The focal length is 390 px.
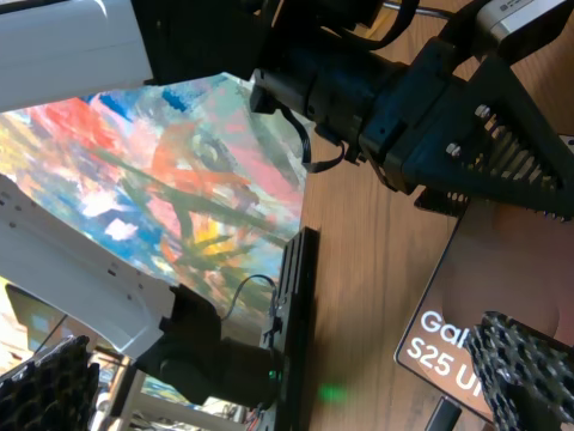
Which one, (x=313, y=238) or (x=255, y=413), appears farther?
(x=313, y=238)

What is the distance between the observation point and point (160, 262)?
141.9cm

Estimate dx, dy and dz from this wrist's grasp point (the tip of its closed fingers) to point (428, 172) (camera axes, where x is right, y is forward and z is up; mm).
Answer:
(71, 90, 54)

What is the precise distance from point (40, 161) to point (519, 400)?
1281 mm

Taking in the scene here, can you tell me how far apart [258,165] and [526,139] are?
83.8 cm

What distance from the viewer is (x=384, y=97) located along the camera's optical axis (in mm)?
213

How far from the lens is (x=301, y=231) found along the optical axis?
0.546m

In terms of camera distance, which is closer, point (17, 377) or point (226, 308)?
point (17, 377)

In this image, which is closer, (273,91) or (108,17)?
(108,17)

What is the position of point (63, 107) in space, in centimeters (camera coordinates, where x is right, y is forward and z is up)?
(-55.4, 92.8, 26.9)

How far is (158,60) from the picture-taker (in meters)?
0.221

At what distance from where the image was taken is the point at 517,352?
0.281 feet

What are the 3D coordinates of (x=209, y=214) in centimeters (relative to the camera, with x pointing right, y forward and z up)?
(-23.5, 117.0, 0.2)

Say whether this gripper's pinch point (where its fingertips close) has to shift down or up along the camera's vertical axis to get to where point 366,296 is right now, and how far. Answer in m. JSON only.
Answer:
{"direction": "down", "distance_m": 0.043}

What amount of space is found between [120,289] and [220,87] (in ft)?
2.000

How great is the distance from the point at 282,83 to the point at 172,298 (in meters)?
0.236

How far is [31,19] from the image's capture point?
0.204 m

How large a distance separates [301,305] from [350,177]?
0.179 metres

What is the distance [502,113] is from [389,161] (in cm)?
5.5

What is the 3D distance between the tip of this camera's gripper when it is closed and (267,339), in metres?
0.390

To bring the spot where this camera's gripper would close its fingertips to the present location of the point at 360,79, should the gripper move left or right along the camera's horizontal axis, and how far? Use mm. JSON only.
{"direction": "right", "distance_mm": 47}

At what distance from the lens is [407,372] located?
29.2 cm

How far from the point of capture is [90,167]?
1.081 m

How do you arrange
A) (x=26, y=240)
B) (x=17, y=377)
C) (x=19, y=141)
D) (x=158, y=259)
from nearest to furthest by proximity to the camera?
1. (x=17, y=377)
2. (x=26, y=240)
3. (x=19, y=141)
4. (x=158, y=259)

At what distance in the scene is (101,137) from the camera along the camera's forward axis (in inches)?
38.92

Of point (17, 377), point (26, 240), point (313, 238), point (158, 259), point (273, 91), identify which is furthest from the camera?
point (158, 259)

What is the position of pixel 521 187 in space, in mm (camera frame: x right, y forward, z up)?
(107, 182, 13)
